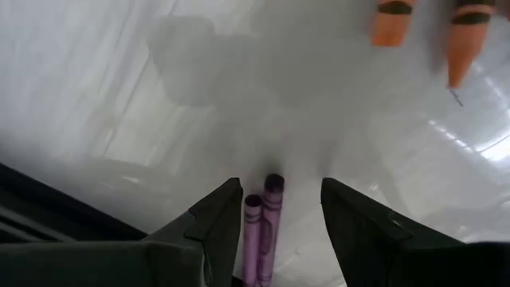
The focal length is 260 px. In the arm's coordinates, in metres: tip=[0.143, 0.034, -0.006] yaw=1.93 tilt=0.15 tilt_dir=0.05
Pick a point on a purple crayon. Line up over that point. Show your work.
Purple crayon: at (273, 184)
Going straight down, the gripper lands at: (281, 189)
Error right in the image ≈ -0.004 m
Error up in the image ≈ 0.006 m
Image right, in the arm's axes = (cos(yaw), sin(yaw)) = (cos(1.93), sin(1.93)) = (-0.352, 0.936)
Image up, in the arm's axes = (-sin(yaw), cos(yaw)) = (-0.936, -0.352)
Move = error right · image right + error up · image up = -0.004 · (-0.352, 0.936) + 0.006 · (-0.936, -0.352) = (-0.004, -0.006) m
Target = tip + move = (0.143, 0.034) + (-0.004, -0.006) = (0.139, 0.028) m
Distance to move = √((-0.004)² + (-0.006)²) = 0.007 m
Lined up to begin with (within 0.02 m)? 0.007 < 0.02, so yes
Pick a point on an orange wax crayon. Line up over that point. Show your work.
Orange wax crayon: at (463, 44)
Going straight down, the gripper lands at: (281, 189)
Error right in the image ≈ 0.045 m
Error up in the image ≈ 0.060 m
Image right, in the arm's axes = (cos(yaw), sin(yaw)) = (cos(1.93), sin(1.93)) = (-0.352, 0.936)
Image up, in the arm's axes = (-sin(yaw), cos(yaw)) = (-0.936, -0.352)
Move = error right · image right + error up · image up = 0.045 · (-0.352, 0.936) + 0.060 · (-0.936, -0.352) = (-0.072, 0.021) m
Target = tip + move = (0.143, 0.034) + (-0.072, 0.021) = (0.071, 0.055) m
Distance to move = √((-0.072)² + 0.021²) = 0.075 m
Lined up to begin with (within 0.02 m)? 0.075 ≥ 0.02, so no
